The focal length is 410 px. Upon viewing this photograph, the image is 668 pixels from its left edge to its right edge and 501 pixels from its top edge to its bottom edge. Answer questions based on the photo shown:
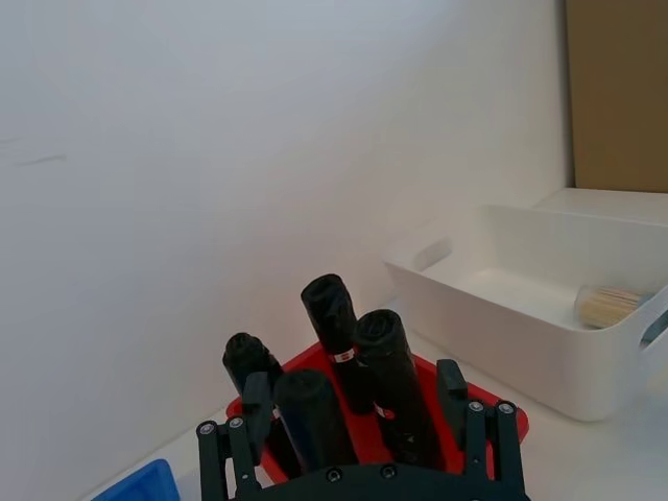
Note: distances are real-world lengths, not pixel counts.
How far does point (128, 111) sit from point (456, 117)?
1.611 feet

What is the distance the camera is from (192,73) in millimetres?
447

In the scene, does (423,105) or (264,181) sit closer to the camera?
(264,181)

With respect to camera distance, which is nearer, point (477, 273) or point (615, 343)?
point (615, 343)

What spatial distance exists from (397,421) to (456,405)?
0.593 ft

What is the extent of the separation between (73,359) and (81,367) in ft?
0.042

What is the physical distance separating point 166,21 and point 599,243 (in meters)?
0.537

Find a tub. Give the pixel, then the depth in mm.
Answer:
(611, 305), 443 mm

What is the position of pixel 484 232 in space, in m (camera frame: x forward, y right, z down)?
(0.609, 0.221, -0.019)

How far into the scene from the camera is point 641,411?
0.371m

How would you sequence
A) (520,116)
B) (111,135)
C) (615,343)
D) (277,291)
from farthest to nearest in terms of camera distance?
(520,116) → (277,291) → (111,135) → (615,343)

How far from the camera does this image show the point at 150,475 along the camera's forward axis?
1.223 feet

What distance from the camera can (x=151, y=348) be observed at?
1.531 feet

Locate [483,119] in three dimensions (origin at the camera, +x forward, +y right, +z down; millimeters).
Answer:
(712, 257, -218)

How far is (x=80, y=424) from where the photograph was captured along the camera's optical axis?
43.7 cm

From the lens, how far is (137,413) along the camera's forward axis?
1.536 ft

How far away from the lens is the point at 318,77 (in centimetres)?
53.0

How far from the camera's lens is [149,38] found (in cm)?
41.8
